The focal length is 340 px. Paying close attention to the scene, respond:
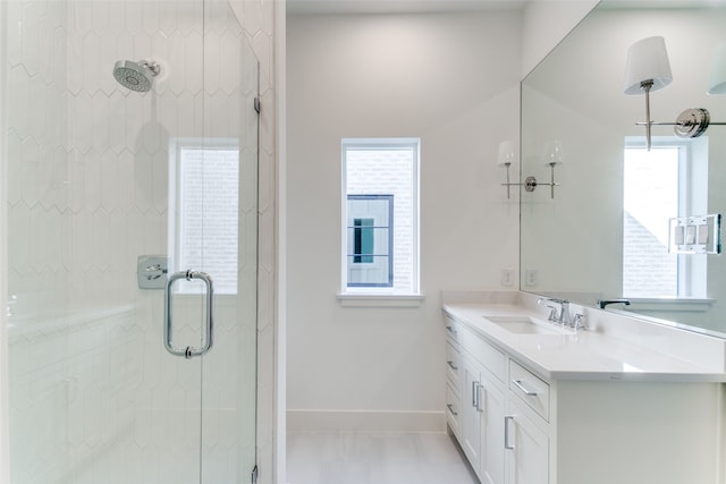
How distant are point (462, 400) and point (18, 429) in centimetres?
195

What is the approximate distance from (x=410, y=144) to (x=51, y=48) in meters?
2.02

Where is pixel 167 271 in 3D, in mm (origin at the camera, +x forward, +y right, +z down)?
(1344, -775, 117)

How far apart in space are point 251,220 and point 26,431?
0.94m

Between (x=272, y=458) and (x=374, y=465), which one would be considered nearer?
(x=272, y=458)

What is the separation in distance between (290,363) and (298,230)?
0.96 m

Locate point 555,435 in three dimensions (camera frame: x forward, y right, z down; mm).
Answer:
(1089, 617, 623)

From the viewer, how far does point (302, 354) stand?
2449 mm

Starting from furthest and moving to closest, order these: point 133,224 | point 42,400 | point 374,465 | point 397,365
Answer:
point 397,365 → point 374,465 → point 133,224 → point 42,400

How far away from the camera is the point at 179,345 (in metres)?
1.33

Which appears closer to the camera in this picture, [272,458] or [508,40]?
[272,458]

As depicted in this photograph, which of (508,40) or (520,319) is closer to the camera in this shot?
(520,319)

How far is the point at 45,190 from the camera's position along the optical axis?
105cm

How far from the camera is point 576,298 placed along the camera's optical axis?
6.07 ft

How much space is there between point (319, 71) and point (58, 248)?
1.95m

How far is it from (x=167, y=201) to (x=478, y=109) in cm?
211

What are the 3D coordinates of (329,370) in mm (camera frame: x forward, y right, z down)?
(2441, -241, 922)

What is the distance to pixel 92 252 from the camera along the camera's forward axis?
1246 mm

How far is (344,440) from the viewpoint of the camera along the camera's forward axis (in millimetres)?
2293

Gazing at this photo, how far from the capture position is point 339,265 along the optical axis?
246 centimetres

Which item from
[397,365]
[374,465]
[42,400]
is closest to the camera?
[42,400]

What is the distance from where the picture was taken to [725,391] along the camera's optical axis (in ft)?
3.45

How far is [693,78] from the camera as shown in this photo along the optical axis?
1.25 m
